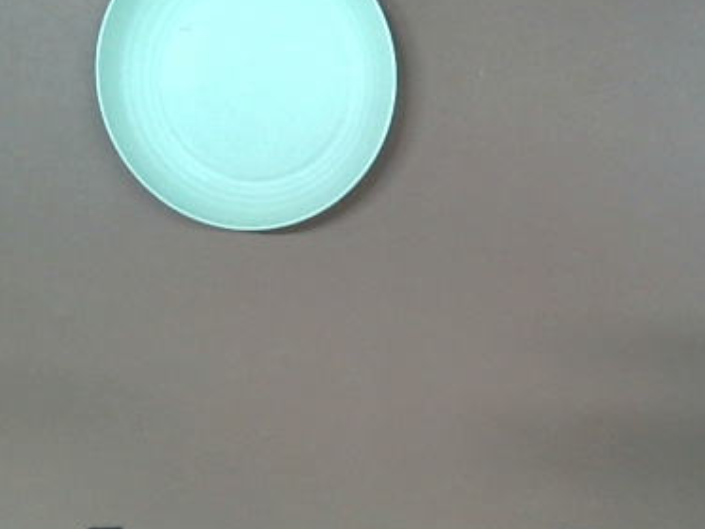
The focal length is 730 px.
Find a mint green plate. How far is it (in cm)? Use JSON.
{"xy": [246, 51], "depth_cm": 56.1}
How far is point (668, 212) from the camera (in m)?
0.57
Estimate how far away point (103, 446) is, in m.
0.63
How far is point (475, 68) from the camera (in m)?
0.56
